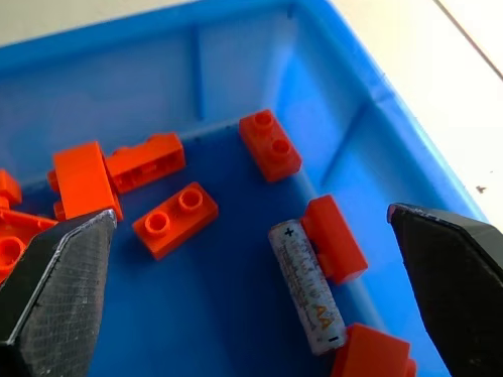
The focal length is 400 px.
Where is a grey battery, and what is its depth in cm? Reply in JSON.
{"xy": [318, 310], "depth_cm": 13.2}
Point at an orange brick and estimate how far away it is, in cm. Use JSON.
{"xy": [190, 210], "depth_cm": 15.0}
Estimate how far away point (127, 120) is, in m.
0.161
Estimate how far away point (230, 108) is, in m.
0.176
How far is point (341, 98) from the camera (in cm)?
13.2
